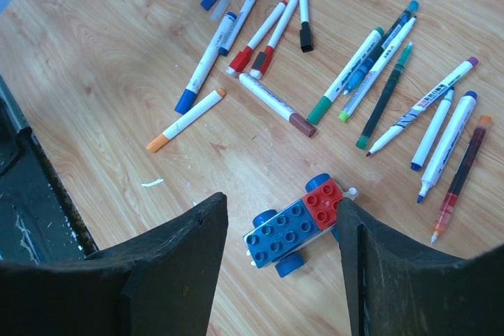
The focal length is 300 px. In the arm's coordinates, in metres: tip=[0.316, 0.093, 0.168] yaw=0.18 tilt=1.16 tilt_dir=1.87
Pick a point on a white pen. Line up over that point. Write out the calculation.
White pen: at (389, 52)
Spot straight below the gripper: (322, 220)
Gap right in the image: about 0.067 m
Gap up in the image: about 0.168 m
Image right, in the arm's axes = (cos(yaw), sin(yaw)) = (cos(0.18), sin(0.18)) = (0.984, 0.179)
Image up, in the arm's axes = (-sin(yaw), cos(yaw)) = (-0.179, 0.984)
Move = gap right * image right + gap up * image up = 0.067 * (0.984, 0.179) + 0.168 * (-0.179, 0.984) = (0.036, 0.177) m
Target = tip + move = (0.316, 0.093) + (0.036, 0.177) = (0.352, 0.270) m
Length of the move = sqrt(0.036^2 + 0.177^2) = 0.181 m
Lined up before moving (within 0.02 m)? 0.181 >= 0.02, so no
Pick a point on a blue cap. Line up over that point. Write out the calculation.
Blue cap: at (190, 96)
Spot straight below the gripper: (322, 220)
Gap right in the image: about -0.170 m
Gap up in the image: about 0.159 m
Image right, in the arm's axes = (cos(yaw), sin(yaw)) = (cos(0.18), sin(0.18)) = (0.984, 0.179)
Image up, in the arm's axes = (-sin(yaw), cos(yaw)) = (-0.179, 0.984)
Move = gap right * image right + gap up * image up = -0.170 * (0.984, 0.179) + 0.159 * (-0.179, 0.984) = (-0.196, 0.126) m
Target = tip + move = (0.316, 0.093) + (-0.196, 0.126) = (0.120, 0.219) m
Length of the move = sqrt((-0.196)^2 + 0.126^2) = 0.233 m
Lined up before moving (within 0.02 m)? 0.233 >= 0.02, so no
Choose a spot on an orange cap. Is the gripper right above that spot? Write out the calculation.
Orange cap: at (161, 140)
Spot straight below the gripper: (322, 220)
Gap right in the image: about -0.210 m
Gap up in the image: about 0.107 m
Image right, in the arm's axes = (cos(yaw), sin(yaw)) = (cos(0.18), sin(0.18)) = (0.984, 0.179)
Image up, in the arm's axes = (-sin(yaw), cos(yaw)) = (-0.179, 0.984)
Move = gap right * image right + gap up * image up = -0.210 * (0.984, 0.179) + 0.107 * (-0.179, 0.984) = (-0.226, 0.068) m
Target = tip + move = (0.316, 0.093) + (-0.226, 0.068) = (0.090, 0.161) m
Length of the move = sqrt((-0.226)^2 + 0.068^2) = 0.236 m
Lined up (within 0.02 m)? 0.236 >= 0.02, so no
